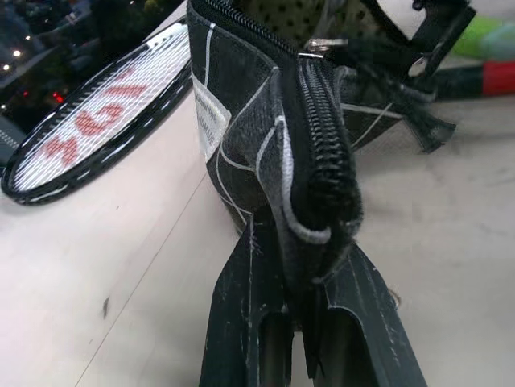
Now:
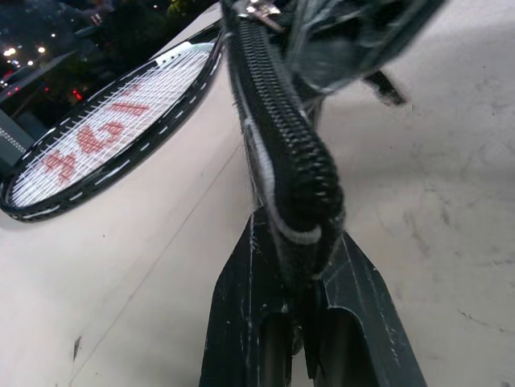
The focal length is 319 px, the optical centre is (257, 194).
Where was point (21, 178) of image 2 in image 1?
[21, 167]
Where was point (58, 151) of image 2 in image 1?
[57, 137]
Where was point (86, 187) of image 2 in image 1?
[93, 164]
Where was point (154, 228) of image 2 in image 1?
[169, 194]
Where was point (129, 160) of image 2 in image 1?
[134, 135]
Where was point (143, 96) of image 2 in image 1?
[139, 77]
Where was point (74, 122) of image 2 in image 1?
[69, 110]
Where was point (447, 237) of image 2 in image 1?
[458, 164]
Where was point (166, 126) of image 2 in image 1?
[169, 100]
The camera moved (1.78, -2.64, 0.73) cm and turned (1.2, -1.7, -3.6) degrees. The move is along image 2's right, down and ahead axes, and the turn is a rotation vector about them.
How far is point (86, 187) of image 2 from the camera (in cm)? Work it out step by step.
Match in image 1: (93, 164)
Lens distortion: small
Corrected for the turn = (93, 164) rotated by (-1.2, 1.7, 3.6) degrees = (107, 161)
Parallax in y = 161 - 187 = -26 px
Pixels from centre = 161 - 194 = -33 px
Depth = (focal length × move down - pixels from centre × move ahead) / parallax = (319 × (-2.64) - (-33) × 0.73) / (-26) = (-842.16 - (-24.09)) / (-26) = -818.07 / (-26) = 31.5 cm
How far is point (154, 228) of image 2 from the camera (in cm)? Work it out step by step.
Match in image 1: (169, 194)
Lens distortion: small
Corrected for the turn = (169, 194) rotated by (-1.2, 1.7, 3.6) degrees = (179, 195)
Parallax in y = 195 - 228 = -33 px
Pixels from centre = 195 - 194 = 1 px
Depth = (focal length × move down - pixels from centre × move ahead) / parallax = (319 × (-2.64) - 1 × 0.73) / (-33) = (-842.16 - 0.73) / (-33) = -842.89 / (-33) = 25.5 cm
